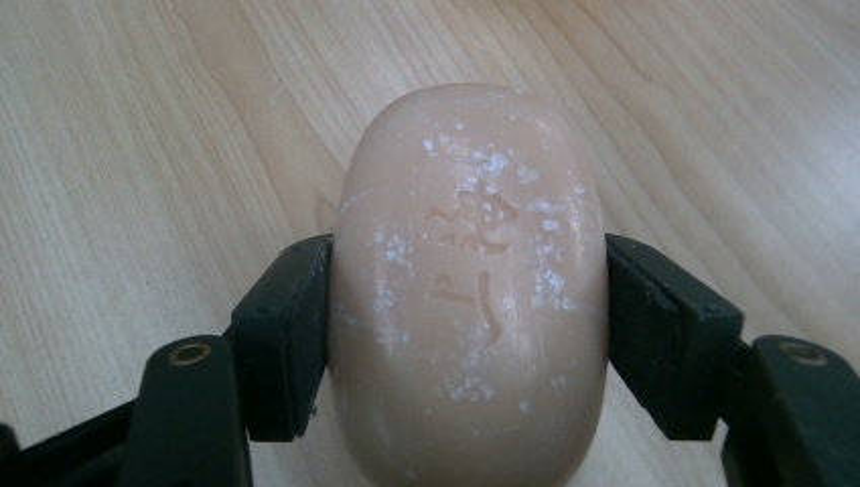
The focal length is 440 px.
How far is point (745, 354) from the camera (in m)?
0.07
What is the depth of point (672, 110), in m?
0.16
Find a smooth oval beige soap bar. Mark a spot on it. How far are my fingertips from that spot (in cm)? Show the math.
Where the fingertips would meet: pixel (464, 268), depth ≈ 11.2 cm
Smooth oval beige soap bar: pixel (467, 299), depth ≈ 7.1 cm
Forward = object depth - fingertip depth = 7.1 - 11.2 = -4.1 cm
Right of the fingertips ≈ -0.3 cm
Down from the fingertips ≈ 0.2 cm
Straight-line distance = sqrt(forward^2 + right^2 + down^2) = sqrt((-4.1)^2 + (-0.3)^2 + 0.2^2) = 4.1 cm
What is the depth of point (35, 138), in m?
0.15
